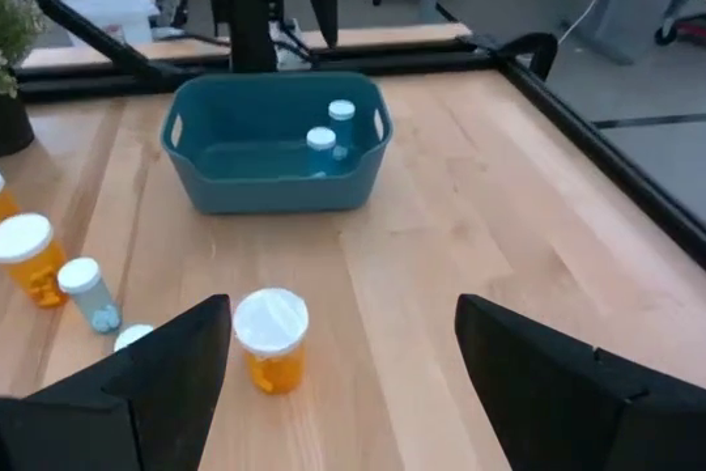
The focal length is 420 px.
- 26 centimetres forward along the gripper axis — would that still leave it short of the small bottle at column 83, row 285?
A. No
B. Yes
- A
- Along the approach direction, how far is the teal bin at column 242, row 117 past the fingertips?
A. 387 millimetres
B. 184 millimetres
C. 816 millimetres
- A
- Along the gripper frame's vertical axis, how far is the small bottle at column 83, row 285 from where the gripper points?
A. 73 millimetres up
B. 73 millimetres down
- B
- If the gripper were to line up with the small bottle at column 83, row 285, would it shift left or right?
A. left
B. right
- A
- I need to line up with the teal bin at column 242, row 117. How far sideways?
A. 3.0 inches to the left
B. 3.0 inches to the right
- A
